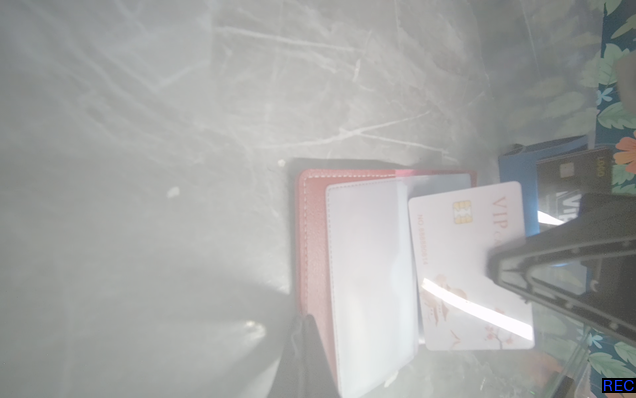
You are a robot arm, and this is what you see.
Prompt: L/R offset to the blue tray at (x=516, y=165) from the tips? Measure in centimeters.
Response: 18.0 centimeters to the right.

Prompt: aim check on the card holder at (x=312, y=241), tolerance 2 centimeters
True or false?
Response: False.

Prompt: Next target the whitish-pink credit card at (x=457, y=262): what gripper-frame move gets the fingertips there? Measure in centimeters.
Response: 8.2 centimeters to the right, 0.2 centimeters up and 3.3 centimeters forward.

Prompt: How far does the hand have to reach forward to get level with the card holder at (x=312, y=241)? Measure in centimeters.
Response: Approx. 1.4 centimeters.

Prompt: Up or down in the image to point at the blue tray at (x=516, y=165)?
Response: Up.

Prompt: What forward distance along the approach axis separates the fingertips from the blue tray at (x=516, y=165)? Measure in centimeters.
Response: Approx. 12.2 centimeters.

